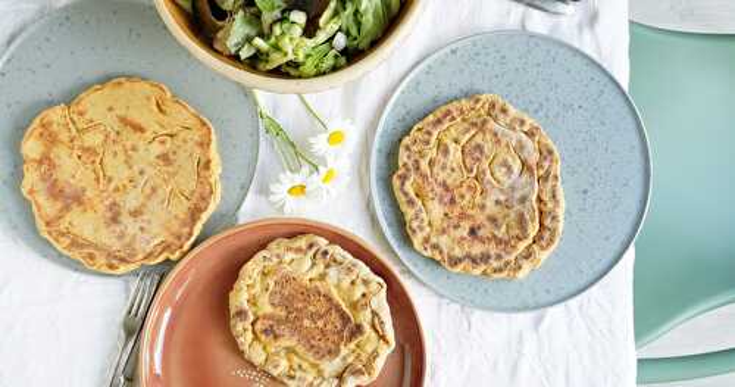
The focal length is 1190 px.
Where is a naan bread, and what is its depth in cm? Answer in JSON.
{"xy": [121, 175], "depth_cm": 111.1}
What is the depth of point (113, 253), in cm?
110.1
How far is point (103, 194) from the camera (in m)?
1.108
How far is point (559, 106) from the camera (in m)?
1.175
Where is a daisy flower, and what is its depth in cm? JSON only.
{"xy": [330, 136], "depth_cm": 113.9}
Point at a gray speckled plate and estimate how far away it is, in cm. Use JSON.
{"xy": [579, 146], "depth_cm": 117.4}
